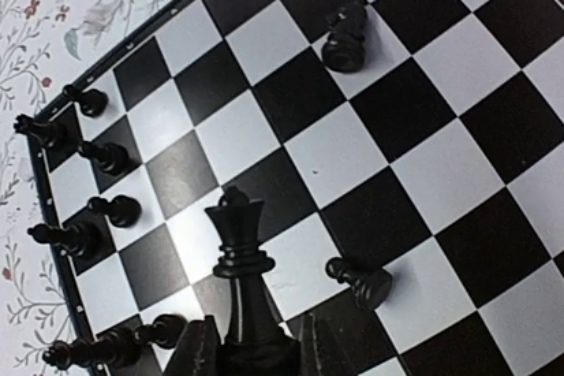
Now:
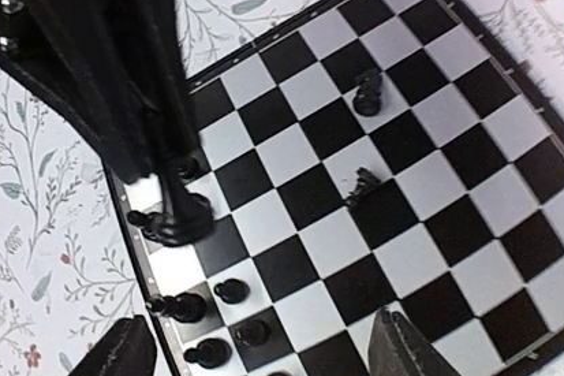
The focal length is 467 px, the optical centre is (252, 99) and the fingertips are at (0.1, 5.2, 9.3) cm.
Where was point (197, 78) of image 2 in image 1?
[129, 40]
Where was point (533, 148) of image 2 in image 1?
out of view
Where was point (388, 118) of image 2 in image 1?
[378, 74]
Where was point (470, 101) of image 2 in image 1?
[502, 41]
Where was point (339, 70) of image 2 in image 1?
[306, 9]
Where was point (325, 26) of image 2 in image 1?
out of view
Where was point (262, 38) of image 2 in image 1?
out of view
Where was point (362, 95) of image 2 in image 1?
[335, 41]
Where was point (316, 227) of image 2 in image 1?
[276, 244]
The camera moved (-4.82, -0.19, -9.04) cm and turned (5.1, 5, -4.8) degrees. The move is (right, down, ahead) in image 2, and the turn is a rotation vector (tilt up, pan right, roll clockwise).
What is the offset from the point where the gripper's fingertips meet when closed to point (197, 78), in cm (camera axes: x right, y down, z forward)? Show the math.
Same point in image 1: (129, 40)
Lens distortion: small
With the camera's turn undone = (129, 40) rotated by (-5.1, -5, 4.8) degrees = (89, 69)
Parallax in x = 89 - 197 = -108 px
Pixels from centre = 89 - 252 = -163 px
Depth = (focal length * move right - pixels from centre * move ahead) / parallax = (467 * (-4.82) - (-163) * (-9.04)) / (-108) = (-2250.94 - 1473.52) / (-108) = -3724.46 / (-108) = 34.5 cm
Right of the camera = (x - centre x) * depth / focal length = (197 - 252) * 34.5 / 467 = -4.1 cm
Down from the camera = (y - centre y) * depth / focal length = (78 - 99) * 34.5 / 467 = -1.6 cm
Offset = (right, down, depth) - fingertips = (-4.1, -1.6, 34.5) - (0.1, 5.2, 9.3) = (-4.2, -6.8, 25.2) cm
Between the fingers? no
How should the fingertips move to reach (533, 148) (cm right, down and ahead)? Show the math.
Same point in image 1: out of view, so can't triangulate
Depth by eye ≈ 23.7 cm
Right of the camera ≈ 16.4 cm
Down from the camera ≈ 2.9 cm
Offset = (right, down, depth) - fingertips = (16.4, 2.9, 23.7) - (0.1, 5.2, 9.3) = (16.3, -2.3, 14.4) cm
Between the fingers? no
